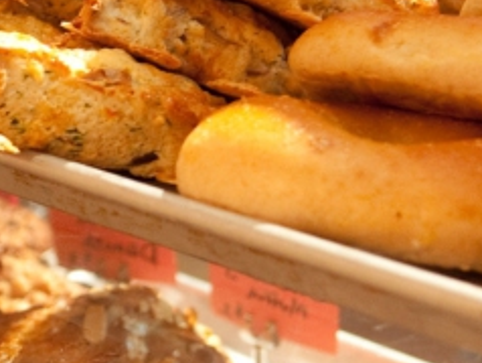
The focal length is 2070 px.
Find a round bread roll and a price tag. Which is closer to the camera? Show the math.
Round bread roll: at (369, 177), depth ≈ 60.8 cm
Price tag: at (274, 309), depth ≈ 73.0 cm
Compare the depths: 60.8 < 73.0
Closer: round bread roll
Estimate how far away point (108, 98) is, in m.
0.687
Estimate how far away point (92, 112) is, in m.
0.685
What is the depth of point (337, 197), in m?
0.609
